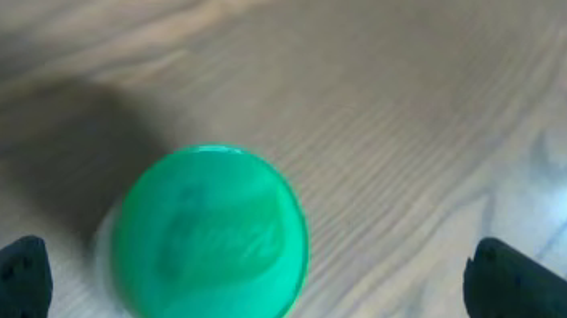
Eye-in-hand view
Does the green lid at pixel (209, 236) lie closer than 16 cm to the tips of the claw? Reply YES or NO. YES
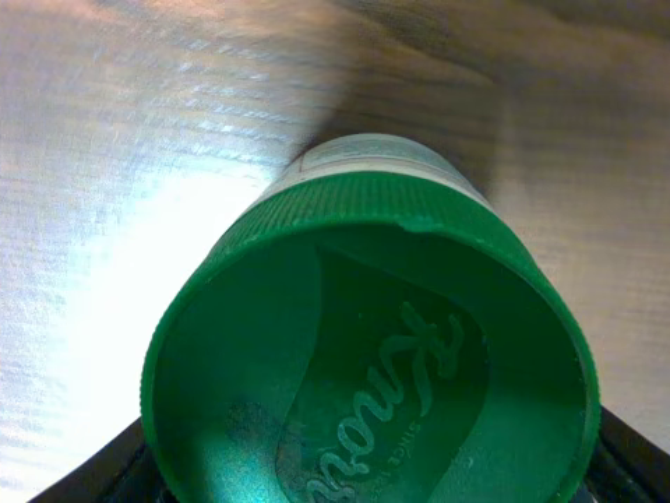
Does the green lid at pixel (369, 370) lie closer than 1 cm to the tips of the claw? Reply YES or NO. NO
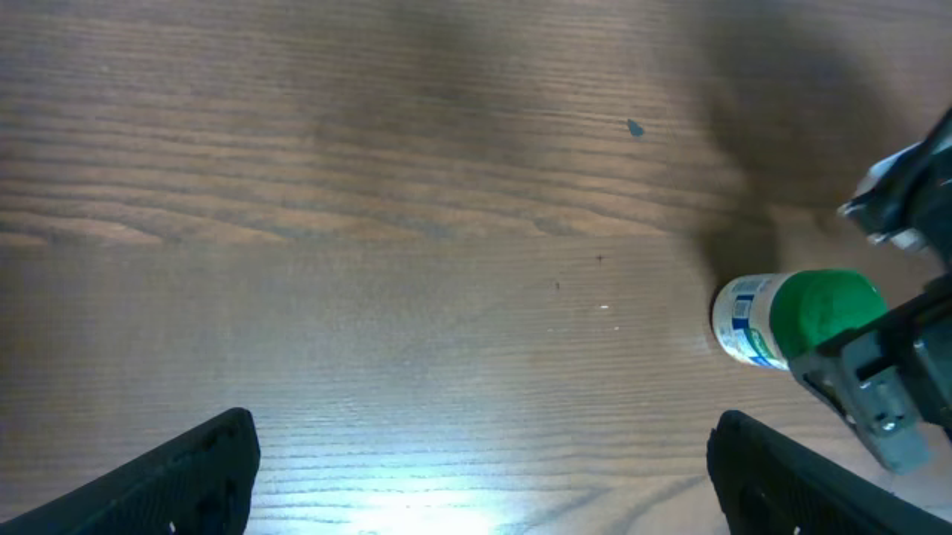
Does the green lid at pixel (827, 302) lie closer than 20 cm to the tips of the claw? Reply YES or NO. NO
